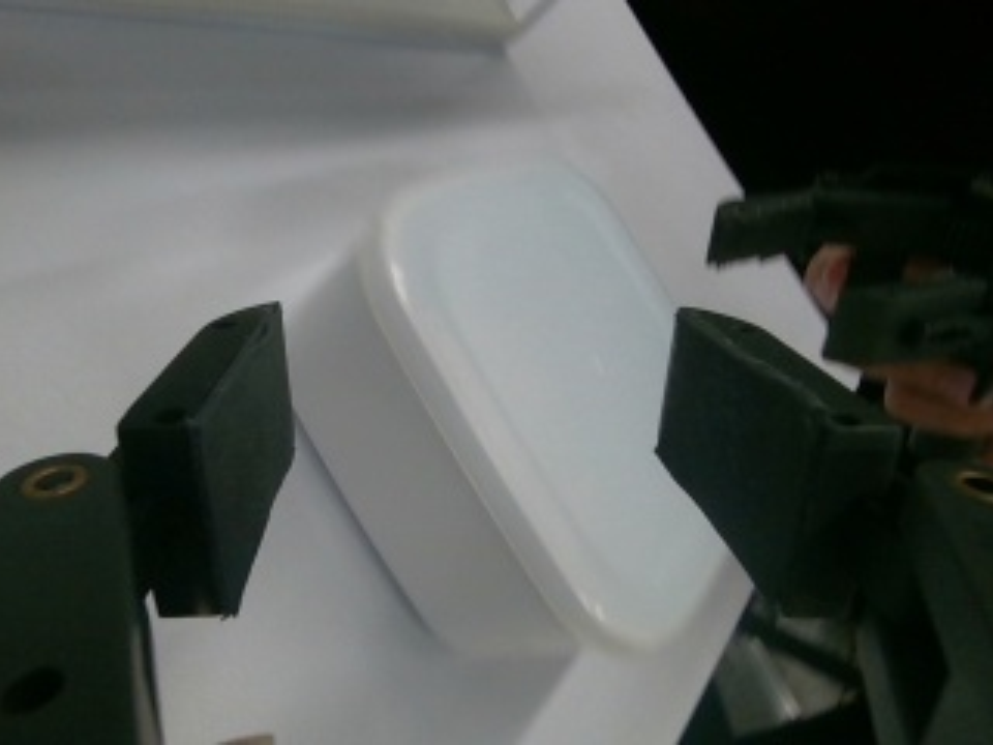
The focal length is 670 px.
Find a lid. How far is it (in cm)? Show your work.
Position in the image: (513, 293)
Edges: (444, 182), (698, 605)
Size in pixels = √((698 − 444)² + (605 − 182)²) = 493 px
Physical size ≈ 12.2 cm
Distance = focal length × physical size / size in pixels = 670 × 12.2 / 493 = 16.6 cm
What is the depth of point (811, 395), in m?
0.079
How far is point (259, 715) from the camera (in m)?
0.149
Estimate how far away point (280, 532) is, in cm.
17.1
